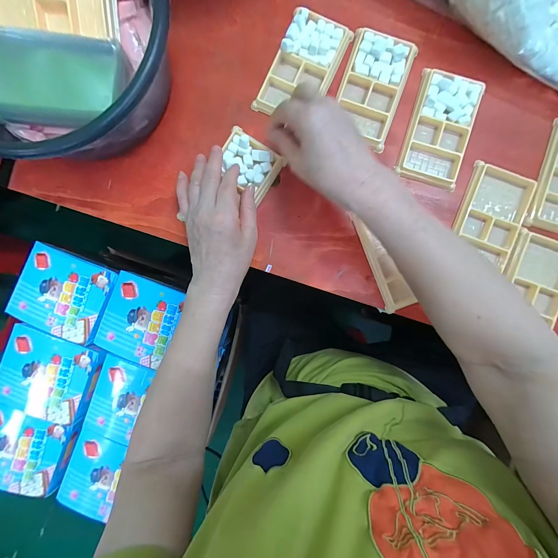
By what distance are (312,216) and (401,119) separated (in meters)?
0.168

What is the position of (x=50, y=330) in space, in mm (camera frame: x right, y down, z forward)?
(-412, 94, 481)

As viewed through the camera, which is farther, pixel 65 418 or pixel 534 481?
pixel 65 418

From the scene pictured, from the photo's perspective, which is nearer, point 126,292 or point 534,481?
point 534,481

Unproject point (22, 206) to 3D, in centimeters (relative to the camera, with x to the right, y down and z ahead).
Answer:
(-80.4, -22.7, 83.5)

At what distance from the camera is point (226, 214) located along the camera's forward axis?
276 mm

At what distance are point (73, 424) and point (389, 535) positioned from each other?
22.10 inches

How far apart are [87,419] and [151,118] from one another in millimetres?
534

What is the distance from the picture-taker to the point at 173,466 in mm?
286

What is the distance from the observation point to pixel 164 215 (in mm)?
345

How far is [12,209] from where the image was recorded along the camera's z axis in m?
0.819

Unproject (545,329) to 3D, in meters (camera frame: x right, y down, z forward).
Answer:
(0.219, 0.041, 0.219)

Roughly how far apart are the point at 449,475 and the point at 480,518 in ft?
0.108

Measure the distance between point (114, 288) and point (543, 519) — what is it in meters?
0.594

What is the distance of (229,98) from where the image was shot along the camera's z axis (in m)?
0.341

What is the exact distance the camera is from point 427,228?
236 mm

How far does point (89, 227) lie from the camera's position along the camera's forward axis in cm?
90.8

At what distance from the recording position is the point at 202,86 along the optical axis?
1.101ft

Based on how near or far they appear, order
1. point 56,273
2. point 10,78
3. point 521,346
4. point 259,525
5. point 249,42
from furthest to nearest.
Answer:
1. point 56,273
2. point 249,42
3. point 10,78
4. point 521,346
5. point 259,525

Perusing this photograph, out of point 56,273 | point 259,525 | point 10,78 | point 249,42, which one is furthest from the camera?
point 56,273

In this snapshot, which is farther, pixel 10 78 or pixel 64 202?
pixel 64 202

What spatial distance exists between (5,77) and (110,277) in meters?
0.298

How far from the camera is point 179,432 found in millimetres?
292
